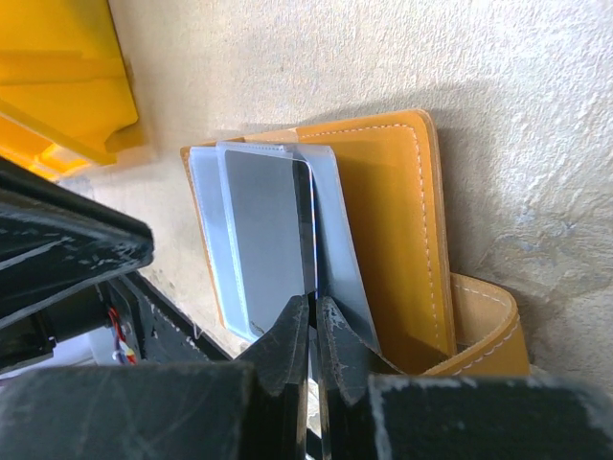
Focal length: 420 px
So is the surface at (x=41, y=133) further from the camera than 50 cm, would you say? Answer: no
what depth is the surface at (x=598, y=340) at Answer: about 9.0 cm
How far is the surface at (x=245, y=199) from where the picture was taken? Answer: about 17.0 cm
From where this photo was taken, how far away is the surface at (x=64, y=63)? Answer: about 23.8 cm
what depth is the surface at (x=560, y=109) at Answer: about 8.4 cm
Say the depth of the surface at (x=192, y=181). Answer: about 21.4 cm
